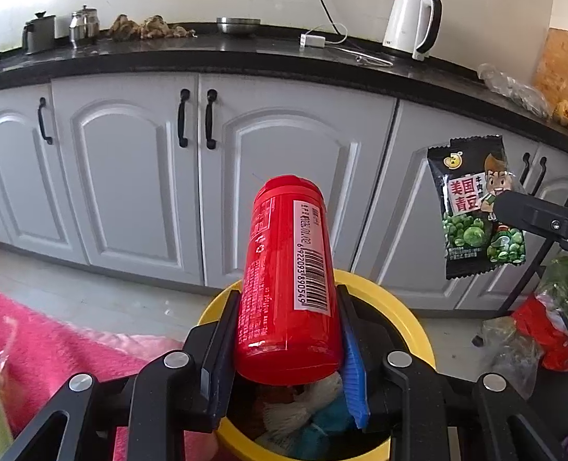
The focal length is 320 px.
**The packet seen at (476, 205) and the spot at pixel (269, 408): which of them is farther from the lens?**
the spot at pixel (269, 408)

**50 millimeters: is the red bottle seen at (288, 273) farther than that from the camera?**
yes

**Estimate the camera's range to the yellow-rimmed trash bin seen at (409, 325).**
368 millimeters

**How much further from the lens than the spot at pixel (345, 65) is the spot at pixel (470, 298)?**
385 millimeters

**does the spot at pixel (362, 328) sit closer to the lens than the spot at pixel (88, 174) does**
yes

